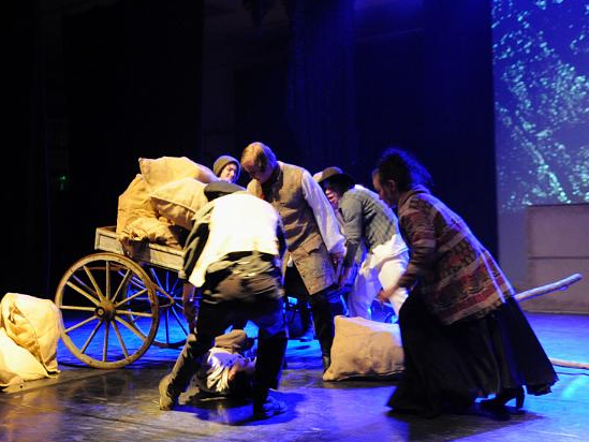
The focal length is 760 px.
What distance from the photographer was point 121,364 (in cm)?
489

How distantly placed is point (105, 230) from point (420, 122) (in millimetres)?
5756

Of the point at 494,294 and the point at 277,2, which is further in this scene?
the point at 277,2

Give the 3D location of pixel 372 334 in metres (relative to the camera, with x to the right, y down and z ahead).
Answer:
(0.45, 0.65, 4.37)

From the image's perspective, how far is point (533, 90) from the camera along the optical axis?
26.0 feet

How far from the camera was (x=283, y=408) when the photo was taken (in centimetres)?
367

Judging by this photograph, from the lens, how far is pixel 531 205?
800 cm

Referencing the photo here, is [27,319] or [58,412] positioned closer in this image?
[58,412]

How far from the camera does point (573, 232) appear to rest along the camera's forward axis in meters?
7.75

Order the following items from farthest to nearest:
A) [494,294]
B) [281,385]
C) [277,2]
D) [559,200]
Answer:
[277,2]
[559,200]
[281,385]
[494,294]

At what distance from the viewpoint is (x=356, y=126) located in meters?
9.21

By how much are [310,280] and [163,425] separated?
1.42 m

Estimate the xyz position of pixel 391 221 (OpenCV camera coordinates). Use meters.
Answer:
(0.66, 0.00, 5.23)

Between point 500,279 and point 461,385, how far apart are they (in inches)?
20.9

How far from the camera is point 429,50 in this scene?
8.56 metres

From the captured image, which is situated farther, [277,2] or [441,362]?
[277,2]

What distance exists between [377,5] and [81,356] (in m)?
6.97

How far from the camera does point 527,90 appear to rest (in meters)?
7.98

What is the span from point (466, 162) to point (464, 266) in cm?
505

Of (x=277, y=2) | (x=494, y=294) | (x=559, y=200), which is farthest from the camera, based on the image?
(x=277, y=2)

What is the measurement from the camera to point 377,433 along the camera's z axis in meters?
3.22

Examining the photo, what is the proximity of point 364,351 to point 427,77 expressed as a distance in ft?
16.3

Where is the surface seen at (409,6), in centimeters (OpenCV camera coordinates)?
(152, -284, 1011)
